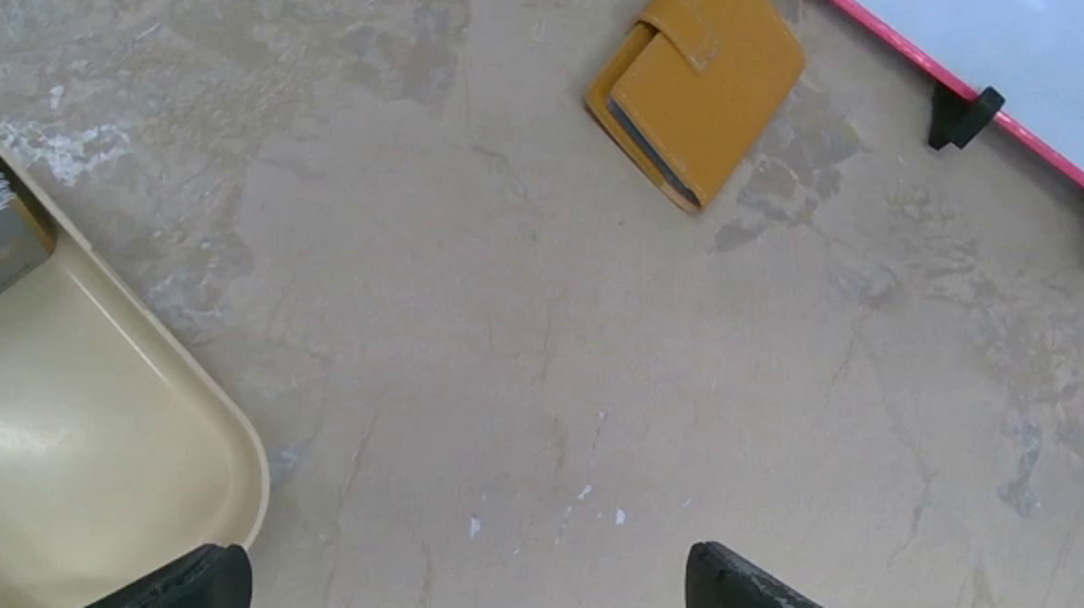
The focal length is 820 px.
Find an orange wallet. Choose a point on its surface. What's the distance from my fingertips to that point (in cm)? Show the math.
Where the fingertips would meet: at (464, 562), depth ≈ 14.8 cm
Orange wallet: at (698, 76), depth ≈ 37.4 cm
Ahead = object depth - fingertip depth = 37.4 - 14.8 = 22.6 cm
Right of the fingertips ≈ 9.6 cm
Down from the fingertips ≈ -18.6 cm
Distance = sqrt(ahead^2 + right^2 + down^2) = sqrt(22.6^2 + 9.6^2 + (-18.6)^2) = 30.8 cm
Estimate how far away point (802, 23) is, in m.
0.423
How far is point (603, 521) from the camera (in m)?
0.374
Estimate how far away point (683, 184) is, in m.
0.377
